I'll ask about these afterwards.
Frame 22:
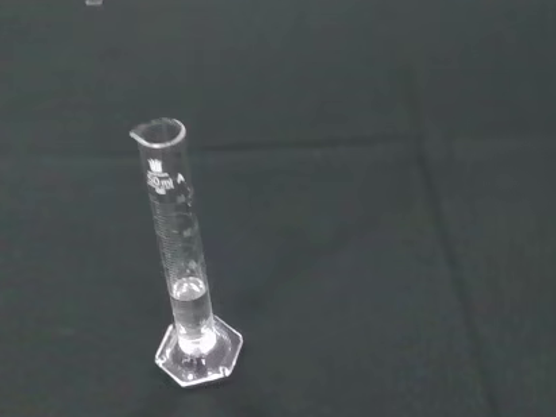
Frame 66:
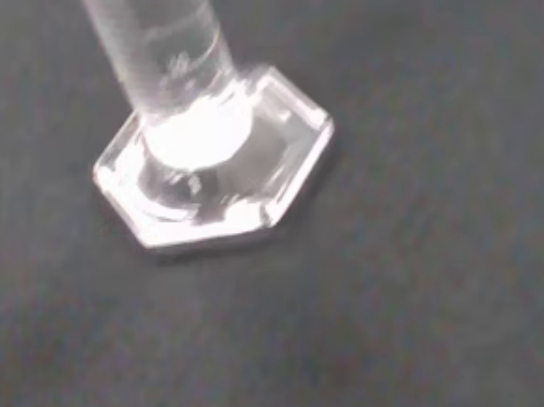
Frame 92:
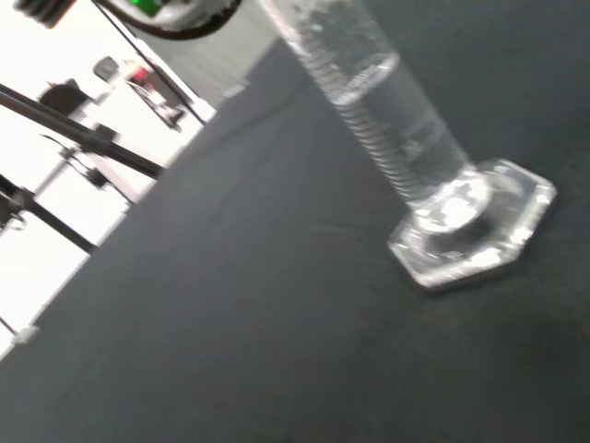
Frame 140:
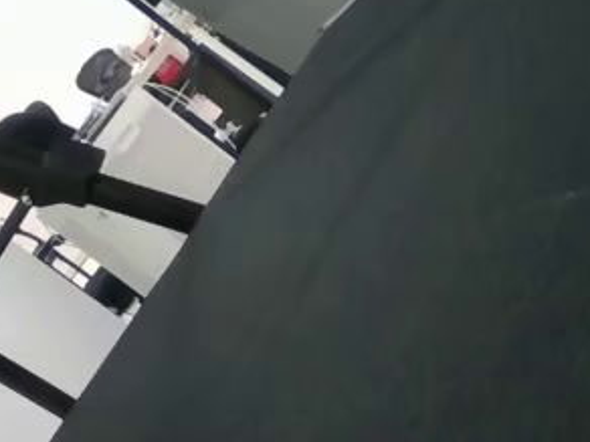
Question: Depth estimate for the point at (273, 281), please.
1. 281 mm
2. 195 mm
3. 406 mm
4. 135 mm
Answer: 3. 406 mm

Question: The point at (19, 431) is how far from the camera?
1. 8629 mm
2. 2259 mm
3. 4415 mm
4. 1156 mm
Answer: 2. 2259 mm

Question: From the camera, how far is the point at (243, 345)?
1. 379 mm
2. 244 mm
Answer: 1. 379 mm

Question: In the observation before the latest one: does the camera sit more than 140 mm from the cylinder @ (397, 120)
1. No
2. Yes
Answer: 2. Yes

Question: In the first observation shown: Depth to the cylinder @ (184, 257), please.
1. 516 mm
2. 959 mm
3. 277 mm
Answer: 1. 516 mm

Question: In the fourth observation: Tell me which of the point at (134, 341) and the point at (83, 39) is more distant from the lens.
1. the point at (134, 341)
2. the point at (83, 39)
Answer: 2. the point at (83, 39)

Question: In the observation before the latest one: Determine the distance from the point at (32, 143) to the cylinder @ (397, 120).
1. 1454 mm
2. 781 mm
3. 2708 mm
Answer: 3. 2708 mm

